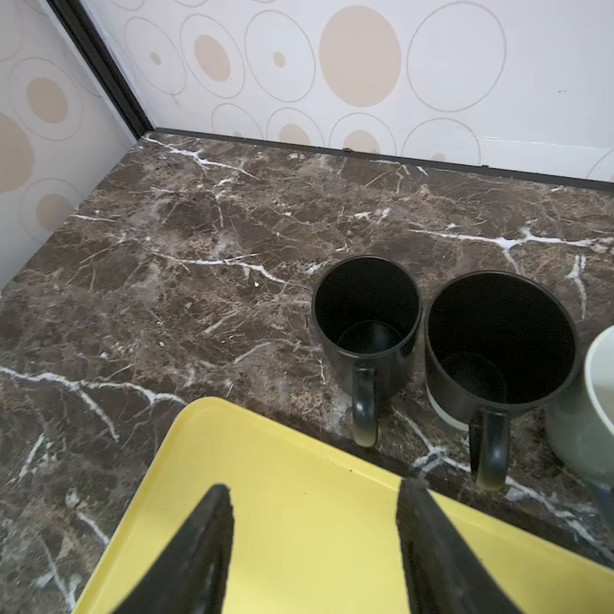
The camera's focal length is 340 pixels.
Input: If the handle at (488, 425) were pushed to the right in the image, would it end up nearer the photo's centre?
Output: No.
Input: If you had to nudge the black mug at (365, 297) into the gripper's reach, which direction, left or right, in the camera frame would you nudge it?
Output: Left.
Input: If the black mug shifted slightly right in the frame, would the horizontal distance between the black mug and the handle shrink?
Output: Yes.
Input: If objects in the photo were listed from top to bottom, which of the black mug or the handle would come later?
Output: The handle.
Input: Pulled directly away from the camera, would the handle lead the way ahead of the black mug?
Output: No.
